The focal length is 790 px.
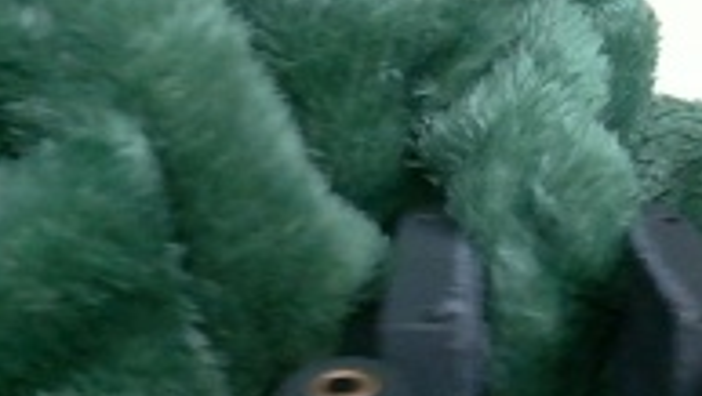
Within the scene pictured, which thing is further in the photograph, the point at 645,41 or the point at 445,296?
the point at 645,41

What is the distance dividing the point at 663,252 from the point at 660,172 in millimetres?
21

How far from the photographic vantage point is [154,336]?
0.084m

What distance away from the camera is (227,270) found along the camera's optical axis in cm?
8.6

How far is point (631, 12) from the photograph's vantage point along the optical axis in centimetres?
10.1

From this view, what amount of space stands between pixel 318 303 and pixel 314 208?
0.034 feet

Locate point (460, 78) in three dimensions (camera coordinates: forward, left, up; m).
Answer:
(0.095, -0.013, 0.014)

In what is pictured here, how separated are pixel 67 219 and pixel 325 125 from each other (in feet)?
0.106

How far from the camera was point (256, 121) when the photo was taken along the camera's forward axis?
0.287 feet

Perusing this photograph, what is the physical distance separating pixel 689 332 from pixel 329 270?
3.8 cm

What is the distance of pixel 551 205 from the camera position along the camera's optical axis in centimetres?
8.9

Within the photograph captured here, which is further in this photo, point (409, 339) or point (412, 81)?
point (412, 81)

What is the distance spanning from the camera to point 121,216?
0.267 ft

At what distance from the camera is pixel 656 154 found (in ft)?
0.337

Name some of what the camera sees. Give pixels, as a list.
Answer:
- green plush toy [154, 143]

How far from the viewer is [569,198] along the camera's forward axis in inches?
3.51

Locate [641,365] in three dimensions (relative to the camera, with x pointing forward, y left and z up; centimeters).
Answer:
(8.1, -3.1, -1.8)
